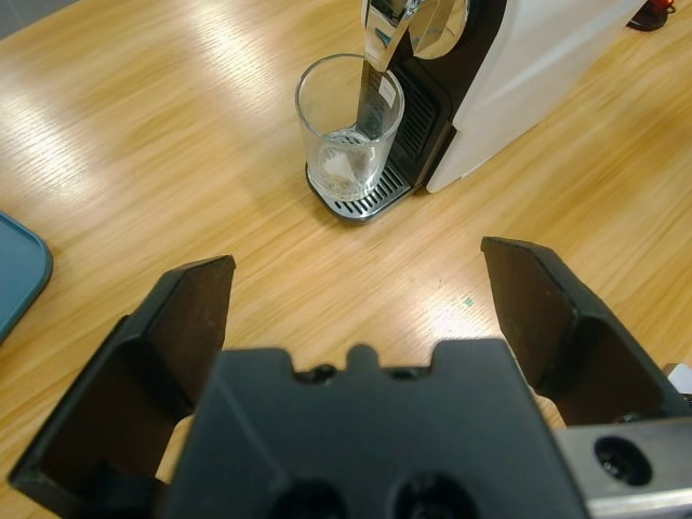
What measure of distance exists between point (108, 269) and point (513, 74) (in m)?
0.34

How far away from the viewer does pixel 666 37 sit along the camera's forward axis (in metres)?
0.42

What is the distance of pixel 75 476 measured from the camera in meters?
0.06

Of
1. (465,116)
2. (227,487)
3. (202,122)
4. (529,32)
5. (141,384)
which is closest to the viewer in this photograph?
(227,487)

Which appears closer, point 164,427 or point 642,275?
point 164,427

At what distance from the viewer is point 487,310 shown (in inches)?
11.84

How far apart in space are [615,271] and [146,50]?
53.9cm

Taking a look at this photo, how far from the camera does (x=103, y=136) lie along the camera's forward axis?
0.31 m

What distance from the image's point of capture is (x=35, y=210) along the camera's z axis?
0.28m

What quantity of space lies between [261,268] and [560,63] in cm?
27.8

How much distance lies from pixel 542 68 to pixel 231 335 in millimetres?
303

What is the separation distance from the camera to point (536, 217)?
1.080 ft

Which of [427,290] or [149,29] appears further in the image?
[149,29]

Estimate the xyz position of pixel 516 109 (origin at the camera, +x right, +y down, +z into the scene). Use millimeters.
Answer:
(130, -136, 254)

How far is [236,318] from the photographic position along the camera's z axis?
0.28 metres

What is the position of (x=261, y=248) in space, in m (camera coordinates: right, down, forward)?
(-0.085, -0.030, 0.295)

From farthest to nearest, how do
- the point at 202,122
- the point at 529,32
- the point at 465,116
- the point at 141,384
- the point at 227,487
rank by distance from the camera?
the point at 202,122, the point at 465,116, the point at 529,32, the point at 141,384, the point at 227,487

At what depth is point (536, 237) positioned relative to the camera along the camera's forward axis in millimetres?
324

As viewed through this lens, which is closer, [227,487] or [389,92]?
[227,487]

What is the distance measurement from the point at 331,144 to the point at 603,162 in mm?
330

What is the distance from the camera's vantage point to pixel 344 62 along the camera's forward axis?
0.22 m

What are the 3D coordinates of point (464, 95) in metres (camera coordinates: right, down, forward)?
(0.066, -0.110, 0.191)

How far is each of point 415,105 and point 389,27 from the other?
66 mm
